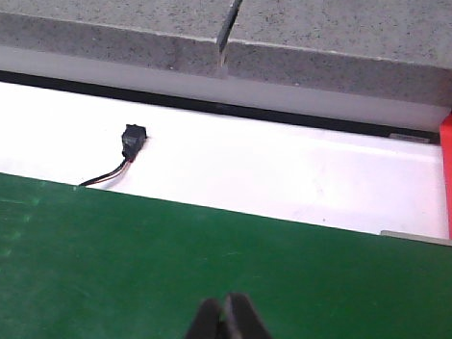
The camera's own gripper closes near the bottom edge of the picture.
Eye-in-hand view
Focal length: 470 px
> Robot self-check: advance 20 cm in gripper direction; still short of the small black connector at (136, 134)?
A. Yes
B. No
A.
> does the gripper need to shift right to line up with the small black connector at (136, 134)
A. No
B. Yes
A.
